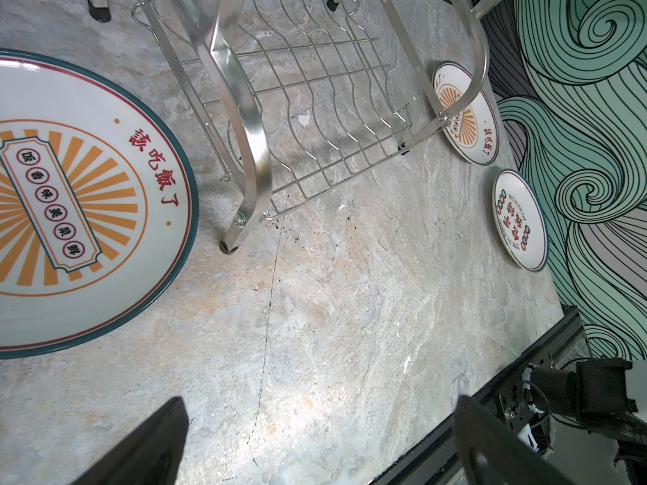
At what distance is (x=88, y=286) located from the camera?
0.203m

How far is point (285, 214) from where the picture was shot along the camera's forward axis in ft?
0.997

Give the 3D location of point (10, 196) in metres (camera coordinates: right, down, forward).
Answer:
(-0.222, -0.031, 0.194)

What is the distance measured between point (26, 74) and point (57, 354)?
194 mm

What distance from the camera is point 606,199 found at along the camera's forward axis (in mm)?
594

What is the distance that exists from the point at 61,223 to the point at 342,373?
27.9 cm

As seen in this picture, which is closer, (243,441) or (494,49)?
(243,441)

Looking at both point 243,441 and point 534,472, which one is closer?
point 534,472

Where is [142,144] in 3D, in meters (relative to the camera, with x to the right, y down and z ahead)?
(-0.156, -0.078, 0.239)

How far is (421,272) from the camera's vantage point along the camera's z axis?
40.1 cm

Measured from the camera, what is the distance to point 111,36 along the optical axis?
256mm

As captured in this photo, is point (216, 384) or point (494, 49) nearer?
point (216, 384)

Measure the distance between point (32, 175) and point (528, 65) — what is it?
0.909 m

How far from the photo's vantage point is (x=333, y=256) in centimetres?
32.8

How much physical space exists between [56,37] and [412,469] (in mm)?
531

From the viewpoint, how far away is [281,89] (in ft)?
1.124

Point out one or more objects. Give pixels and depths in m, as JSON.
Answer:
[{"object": "orange-sunburst plate", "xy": [51, 201], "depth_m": 0.205}, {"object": "bench", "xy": [337, 315], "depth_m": 0.313}]

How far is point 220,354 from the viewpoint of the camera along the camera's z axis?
0.795 ft
